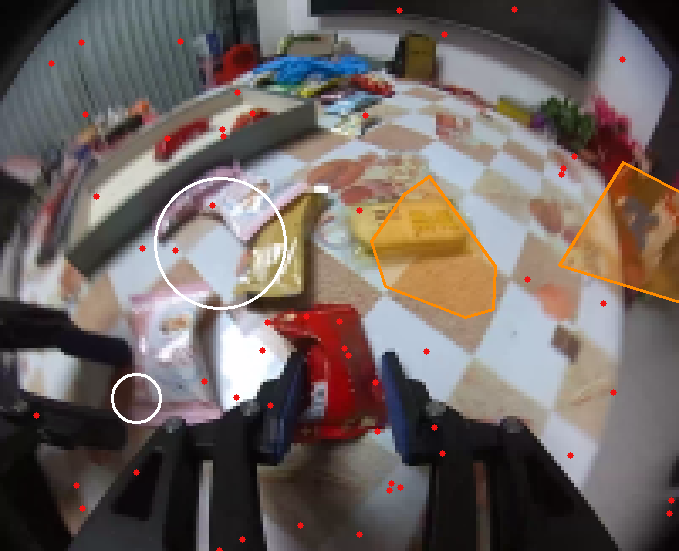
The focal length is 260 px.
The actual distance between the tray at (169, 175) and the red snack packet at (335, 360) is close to 0.207 m.
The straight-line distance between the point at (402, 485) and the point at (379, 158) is 0.243 m.
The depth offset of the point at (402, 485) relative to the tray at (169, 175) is -0.080 m.
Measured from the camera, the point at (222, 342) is 0.132 m away.
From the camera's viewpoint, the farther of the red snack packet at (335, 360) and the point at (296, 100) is the point at (296, 100).
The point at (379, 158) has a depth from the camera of 0.216 m.
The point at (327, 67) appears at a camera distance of 0.341 m.
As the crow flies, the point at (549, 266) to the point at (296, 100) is 0.301 m.
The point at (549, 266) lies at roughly 0.156 m from the camera.
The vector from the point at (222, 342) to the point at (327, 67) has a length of 0.477 m.
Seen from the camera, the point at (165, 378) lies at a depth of 0.106 m.
